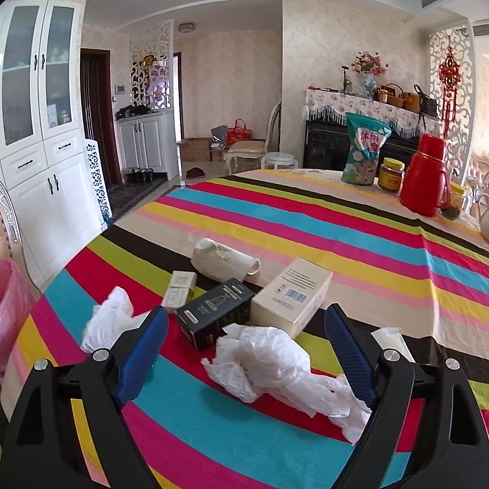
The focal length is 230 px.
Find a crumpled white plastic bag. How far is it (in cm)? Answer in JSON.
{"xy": [267, 361], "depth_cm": 16.9}
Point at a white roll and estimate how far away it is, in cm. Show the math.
Position in the image: (224, 259)
Edges: (193, 251), (250, 275)
Size in the image = √((250 - 193)² + (275 - 251)²) = 62 px
True size ≈ 8.7 cm
Depth = focal length · true size / size in the image = 230 · 8.7 / 62 = 32.3 cm
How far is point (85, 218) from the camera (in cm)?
162.3
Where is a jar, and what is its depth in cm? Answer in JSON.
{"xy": [391, 174], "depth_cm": 61.6}
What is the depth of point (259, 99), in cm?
328.9
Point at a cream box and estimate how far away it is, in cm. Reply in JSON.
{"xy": [292, 296], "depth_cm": 23.4}
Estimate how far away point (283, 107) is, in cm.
222.2
